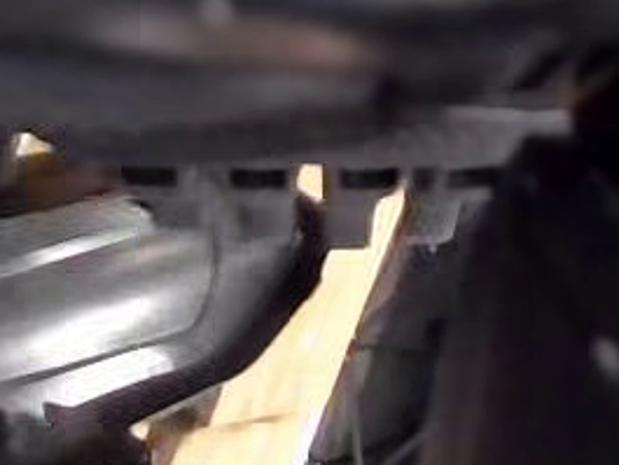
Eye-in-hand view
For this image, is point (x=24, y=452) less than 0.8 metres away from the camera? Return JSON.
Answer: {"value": true}
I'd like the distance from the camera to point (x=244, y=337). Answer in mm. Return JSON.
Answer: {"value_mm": 423}
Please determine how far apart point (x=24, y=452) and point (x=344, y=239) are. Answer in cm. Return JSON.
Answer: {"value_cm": 28.8}
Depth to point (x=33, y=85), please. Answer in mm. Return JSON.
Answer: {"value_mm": 62}
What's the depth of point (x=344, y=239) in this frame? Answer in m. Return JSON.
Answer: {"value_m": 0.111}
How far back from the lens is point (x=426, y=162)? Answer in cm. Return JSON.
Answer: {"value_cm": 7.9}
